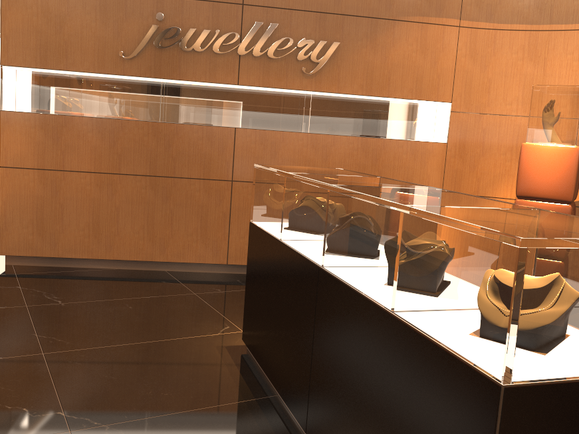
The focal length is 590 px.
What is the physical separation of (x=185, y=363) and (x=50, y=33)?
3.43 meters

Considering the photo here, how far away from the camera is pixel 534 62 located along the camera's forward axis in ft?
18.9

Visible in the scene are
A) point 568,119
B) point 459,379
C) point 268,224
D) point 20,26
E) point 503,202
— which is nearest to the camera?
point 459,379

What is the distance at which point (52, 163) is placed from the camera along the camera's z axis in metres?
5.47

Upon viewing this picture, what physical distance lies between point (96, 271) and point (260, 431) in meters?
3.27

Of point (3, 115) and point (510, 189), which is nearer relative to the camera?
point (3, 115)

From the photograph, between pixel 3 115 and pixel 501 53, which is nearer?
pixel 3 115

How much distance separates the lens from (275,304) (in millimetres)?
3249

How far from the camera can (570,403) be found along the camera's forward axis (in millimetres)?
1552

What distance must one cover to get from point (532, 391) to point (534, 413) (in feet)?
0.21

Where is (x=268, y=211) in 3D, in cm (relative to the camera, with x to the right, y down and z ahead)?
(-12, -4, 344)

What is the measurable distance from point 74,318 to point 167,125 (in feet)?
6.87

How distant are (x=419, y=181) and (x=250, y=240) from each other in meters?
2.74

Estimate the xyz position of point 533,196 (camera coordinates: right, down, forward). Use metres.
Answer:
(2.11, -0.18, 5.10)

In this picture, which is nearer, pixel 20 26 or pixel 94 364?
pixel 94 364

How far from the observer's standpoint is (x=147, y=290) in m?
5.11

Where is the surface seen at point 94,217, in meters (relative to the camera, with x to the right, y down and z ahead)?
(-1.85, 0.01, 5.60)

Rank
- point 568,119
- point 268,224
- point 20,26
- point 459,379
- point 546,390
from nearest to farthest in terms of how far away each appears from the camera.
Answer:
point 546,390 → point 459,379 → point 268,224 → point 568,119 → point 20,26

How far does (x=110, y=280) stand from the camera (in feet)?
17.5

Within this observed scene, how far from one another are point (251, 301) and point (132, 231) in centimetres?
236

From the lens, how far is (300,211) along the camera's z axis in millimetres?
2919

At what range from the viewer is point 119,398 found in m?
3.09

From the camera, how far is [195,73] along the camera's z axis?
18.1 ft
